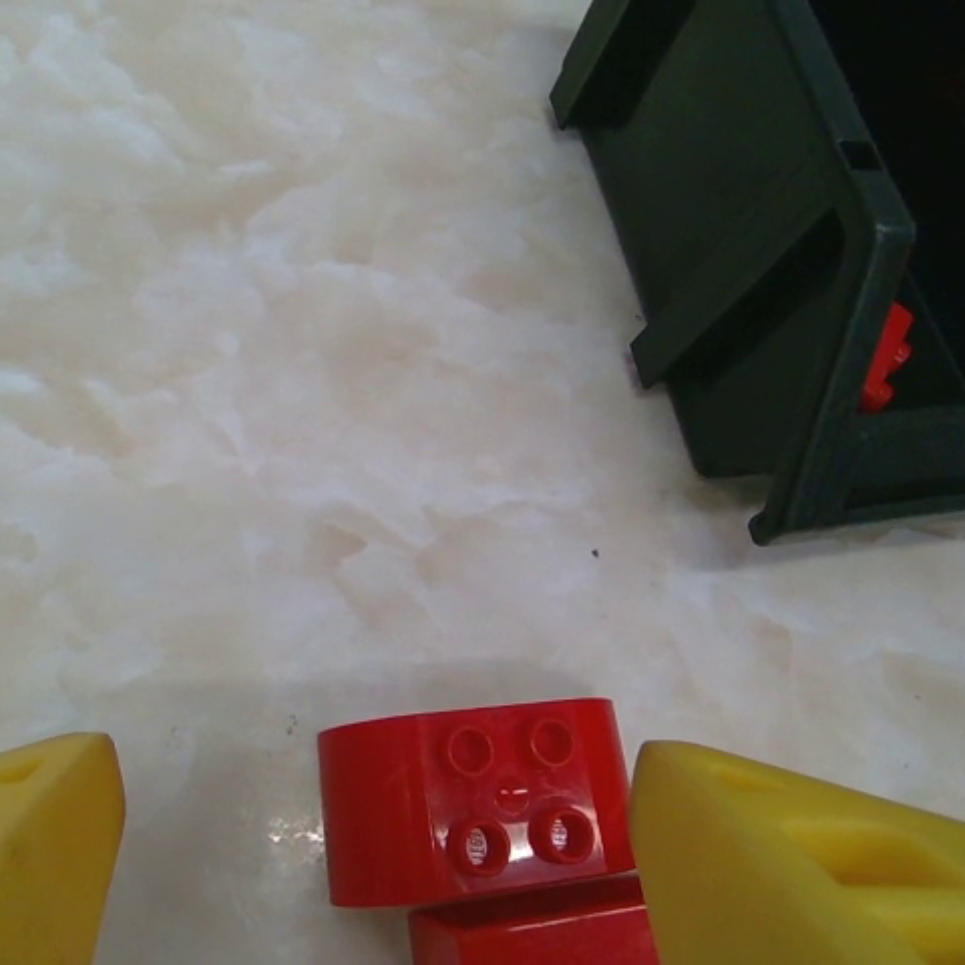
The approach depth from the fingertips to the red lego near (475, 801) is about 3.3 cm.
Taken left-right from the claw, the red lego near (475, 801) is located 1.8 cm to the right.
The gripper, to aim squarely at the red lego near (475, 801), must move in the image down.
